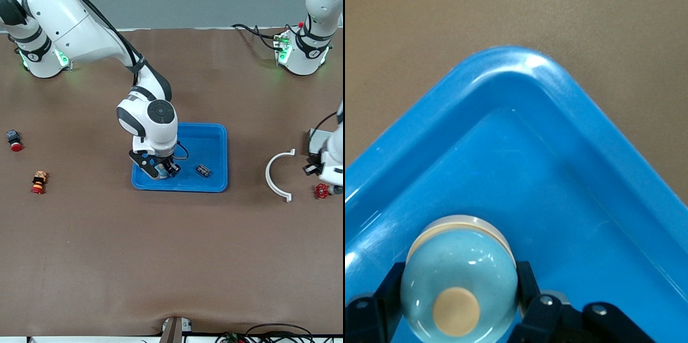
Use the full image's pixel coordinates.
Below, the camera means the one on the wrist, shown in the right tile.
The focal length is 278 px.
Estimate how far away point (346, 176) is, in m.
0.13
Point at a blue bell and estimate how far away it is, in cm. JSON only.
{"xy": [459, 275], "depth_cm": 12.0}
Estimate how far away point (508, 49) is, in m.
0.13
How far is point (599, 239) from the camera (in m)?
0.16
